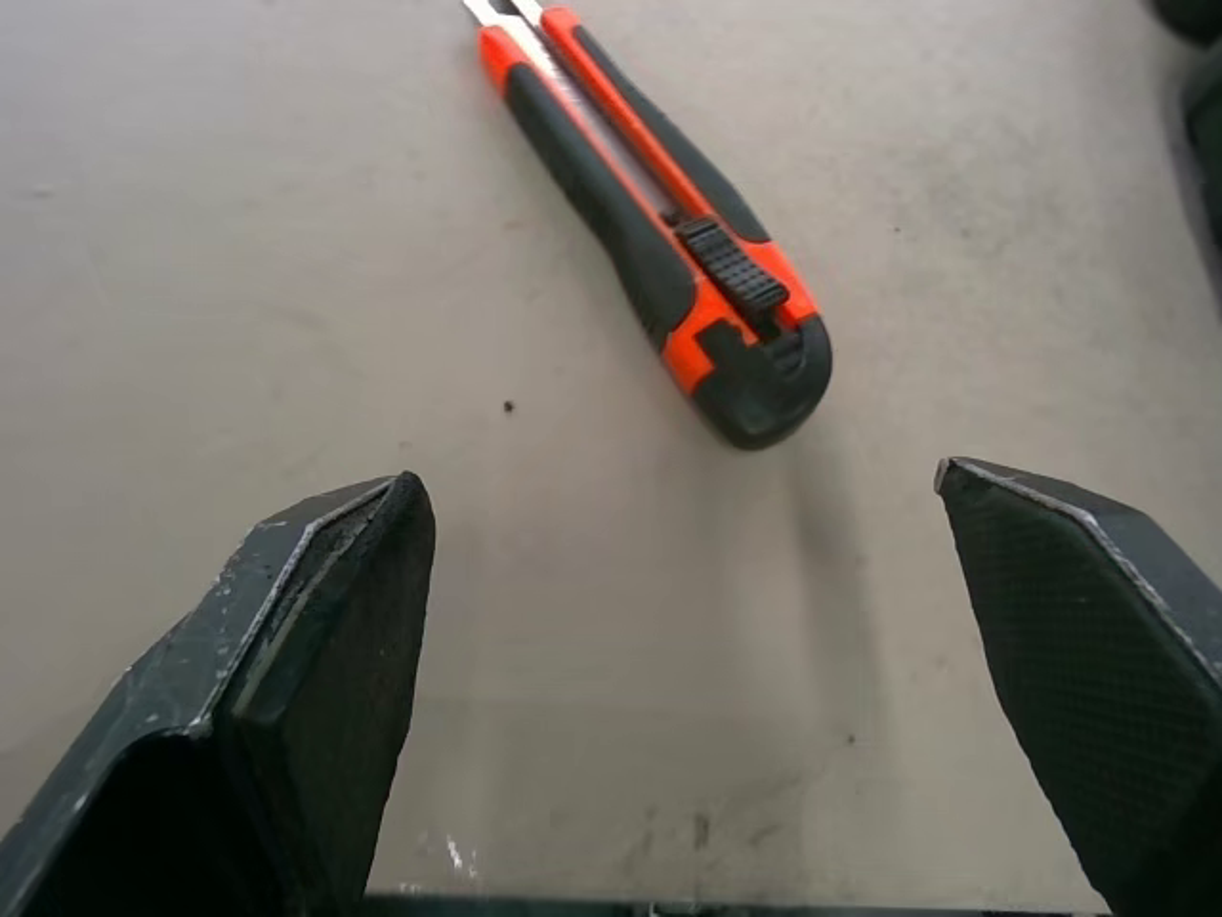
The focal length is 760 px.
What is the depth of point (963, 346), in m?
0.17
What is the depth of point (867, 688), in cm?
13.8
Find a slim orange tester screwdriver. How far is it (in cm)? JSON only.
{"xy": [728, 314], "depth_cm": 15.6}
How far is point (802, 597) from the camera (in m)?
0.14
